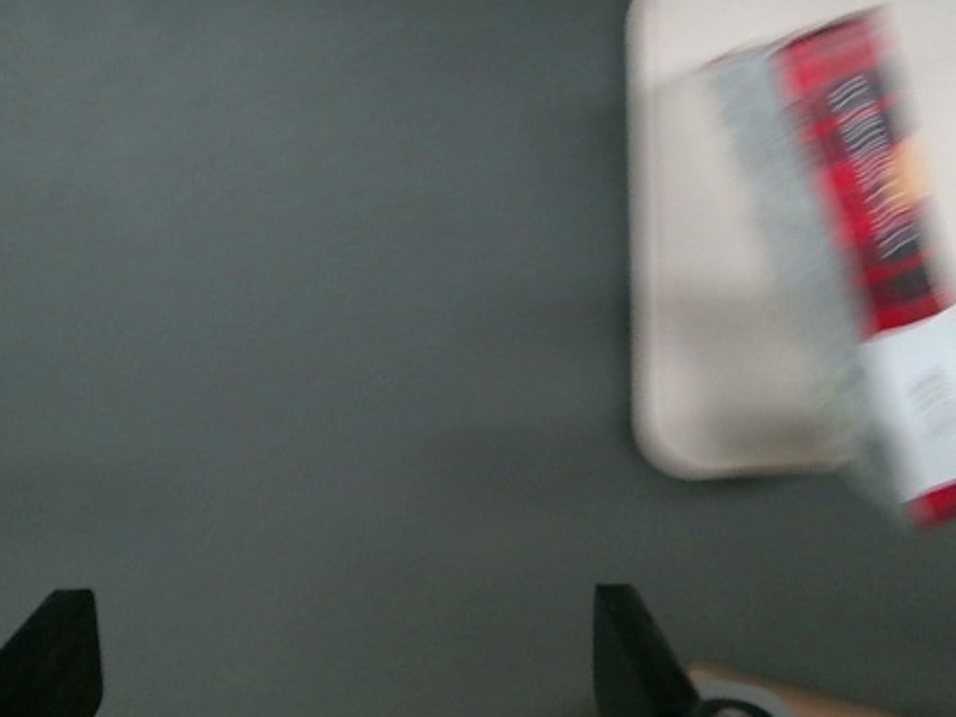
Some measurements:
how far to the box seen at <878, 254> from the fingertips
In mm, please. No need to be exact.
263
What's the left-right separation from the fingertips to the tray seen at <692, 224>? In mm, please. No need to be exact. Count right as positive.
+162
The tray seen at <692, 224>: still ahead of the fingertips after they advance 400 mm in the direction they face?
no
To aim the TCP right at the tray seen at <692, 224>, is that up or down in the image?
up
